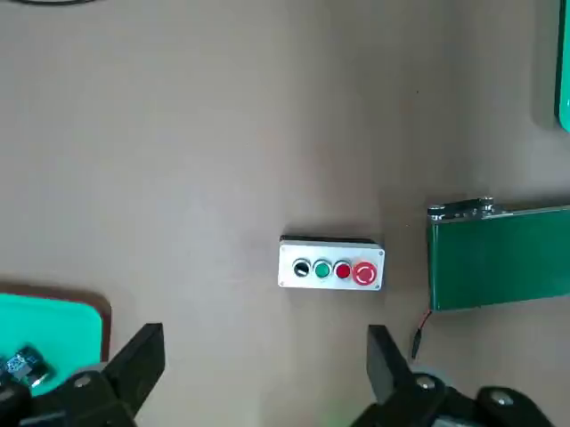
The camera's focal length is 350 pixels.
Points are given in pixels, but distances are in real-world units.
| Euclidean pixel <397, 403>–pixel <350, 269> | 47.1 cm. |
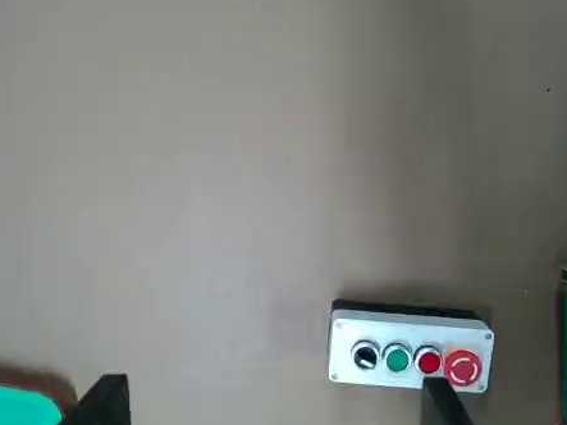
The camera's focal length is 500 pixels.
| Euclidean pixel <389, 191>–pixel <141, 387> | 38.1 cm. |
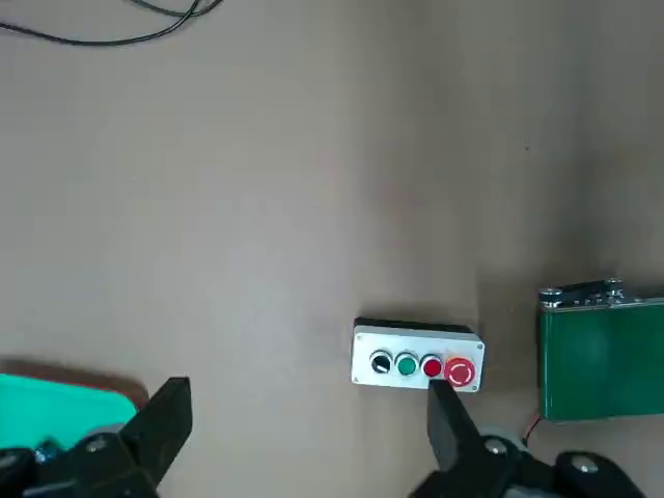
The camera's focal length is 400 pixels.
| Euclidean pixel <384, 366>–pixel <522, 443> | 28.7 cm. |
